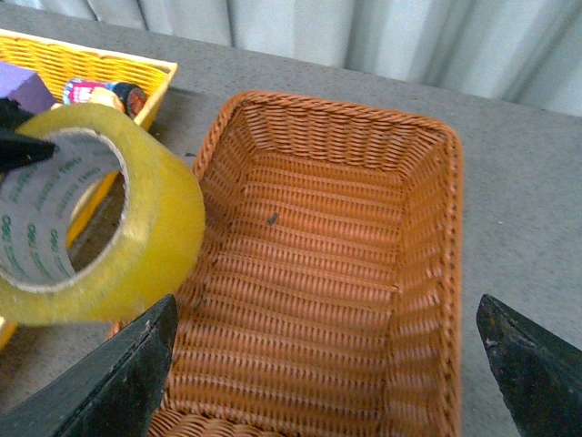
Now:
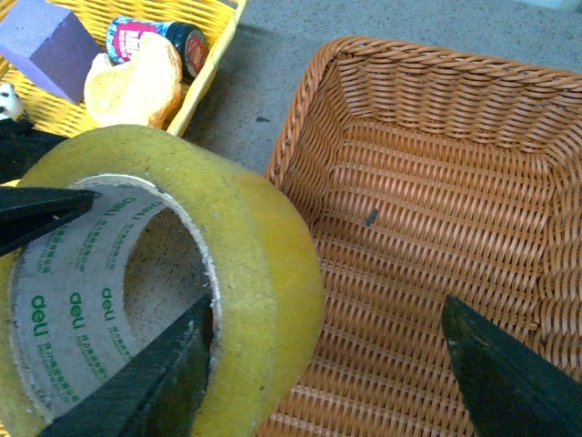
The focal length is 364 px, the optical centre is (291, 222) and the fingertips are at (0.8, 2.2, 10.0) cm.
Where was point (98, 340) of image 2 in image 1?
[46, 259]
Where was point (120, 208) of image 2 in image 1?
[70, 167]
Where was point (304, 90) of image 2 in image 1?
[216, 126]
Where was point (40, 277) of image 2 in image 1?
[10, 203]
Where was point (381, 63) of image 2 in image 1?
[275, 108]
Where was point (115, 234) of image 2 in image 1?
[64, 190]
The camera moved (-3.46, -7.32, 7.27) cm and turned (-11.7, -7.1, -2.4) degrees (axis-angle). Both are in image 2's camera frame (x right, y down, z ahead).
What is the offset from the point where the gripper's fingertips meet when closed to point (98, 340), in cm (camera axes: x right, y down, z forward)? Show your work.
In image 1: (46, 259)
Lens distortion: small
Without the rotation = (46, 259) rotated by (11.7, 7.1, 2.4) degrees = (107, 176)
Disparity in y = 176 - 340 = -164 px
Pixels from centre = 176 - 222 = -46 px
Depth = (focal length * move down - pixels from centre * move ahead) / disparity = (364 * (-7.32) - (-46) * 7.27) / (-164) = (-2664.48 - (-334.42)) / (-164) = -2330.06 / (-164) = 14.2 cm
Right of the camera = (x - centre x) * depth / focal length = (98 - 291) * 14.2 / 364 = -7.5 cm
Down from the camera = (y - centre y) * depth / focal length = (340 - 222) * 14.2 / 364 = 4.6 cm
From the fingertips = (right, down, depth) - fingertips = (-7.5, 4.6, 14.2) - (0.8, 2.2, 10.0) = (-8.3, 2.4, 4.2) cm
Between the fingers? no
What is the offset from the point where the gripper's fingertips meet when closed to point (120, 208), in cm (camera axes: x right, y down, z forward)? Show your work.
In image 1: (70, 167)
Lens distortion: small
Without the rotation = (70, 167) rotated by (11.7, 7.1, 2.4) degrees = (122, 85)
Disparity in y = 85 - 208 = -123 px
Pixels from centre = 85 - 222 = -137 px
Depth = (focal length * move down - pixels from centre * move ahead) / disparity = (364 * (-7.32) - (-137) * 7.27) / (-123) = (-2664.48 - (-995.99)) / (-123) = -1668.49 / (-123) = 13.6 cm
Right of the camera = (x - centre x) * depth / focal length = (120 - 291) * 13.6 / 364 = -6.4 cm
Down from the camera = (y - centre y) * depth / focal length = (208 - 222) * 13.6 / 364 = -0.5 cm
From the fingertips = (right, down, depth) - fingertips = (-6.4, -0.5, 13.6) - (0.8, 2.2, 10.0) = (-7.2, -2.7, 3.6) cm
Between the fingers? no
